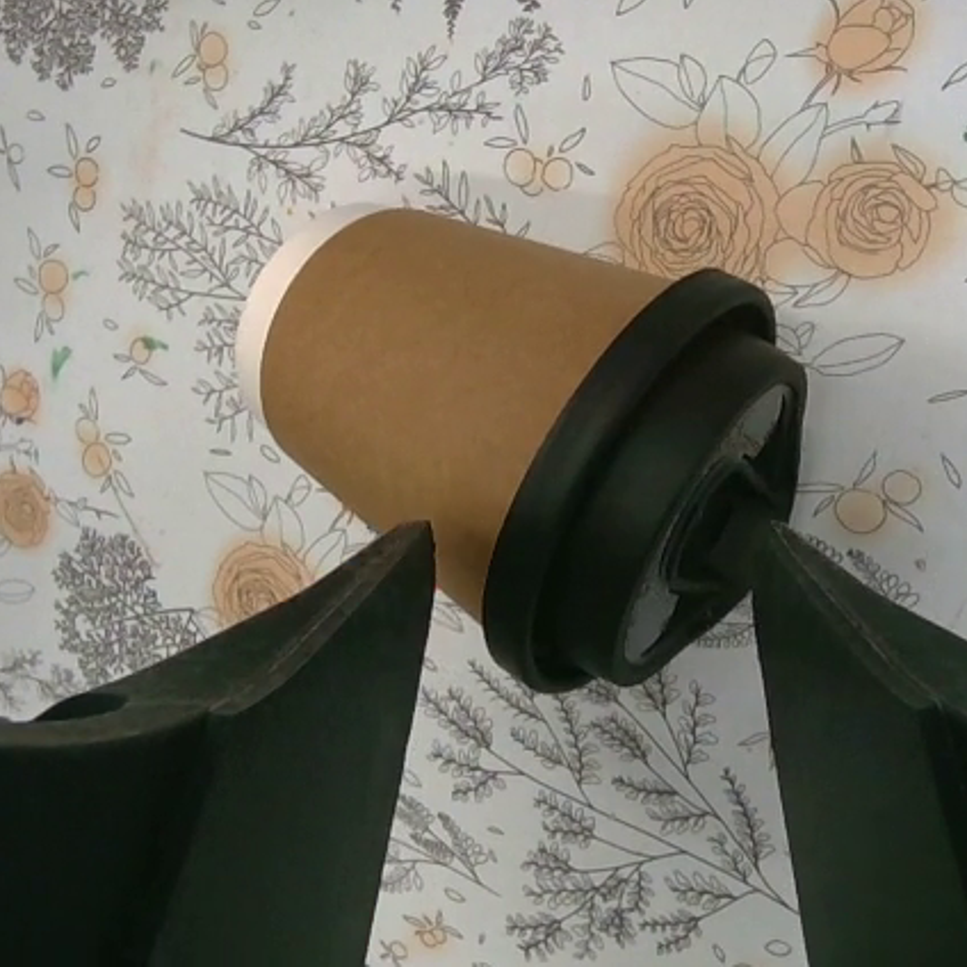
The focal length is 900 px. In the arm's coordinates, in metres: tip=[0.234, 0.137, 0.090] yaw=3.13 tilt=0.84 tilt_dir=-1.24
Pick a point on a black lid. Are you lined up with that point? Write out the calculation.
Black lid: at (660, 475)
Going straight down, the gripper lands at: (590, 544)
Error right in the image ≈ 0.014 m
Error up in the image ≈ 0.012 m
Image right, in the arm's axes = (cos(yaw), sin(yaw)) = (cos(3.13), sin(3.13)) = (-1.000, 0.012)
Image up, in the arm's axes = (-sin(yaw), cos(yaw)) = (-0.012, -1.000)
Move = error right * image right + error up * image up = 0.014 * (-1.000, 0.012) + 0.012 * (-0.012, -1.000) = (-0.014, -0.012) m
Target = tip + move = (0.234, 0.137) + (-0.014, -0.012) = (0.220, 0.125) m
Length of the move = sqrt((-0.014)^2 + (-0.012)^2) = 0.018 m
Lined up (within 0.02 m)? 0.018 < 0.02, so yes
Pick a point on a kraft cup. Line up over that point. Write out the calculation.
Kraft cup: at (584, 418)
Going straight down, the gripper lands at: (590, 544)
Error right in the image ≈ 0.003 m
Error up in the image ≈ 0.021 m
Image right, in the arm's axes = (cos(yaw), sin(yaw)) = (cos(3.13), sin(3.13)) = (-1.000, 0.012)
Image up, in the arm's axes = (-sin(yaw), cos(yaw)) = (-0.012, -1.000)
Move = error right * image right + error up * image up = 0.003 * (-1.000, 0.012) + 0.021 * (-0.012, -1.000) = (-0.003, -0.021) m
Target = tip + move = (0.234, 0.137) + (-0.003, -0.021) = (0.231, 0.116) m
Length of the move = sqrt((-0.003)^2 + (-0.021)^2) = 0.021 m
Lined up before moving (within 0.02 m)? 0.021 >= 0.02, so no
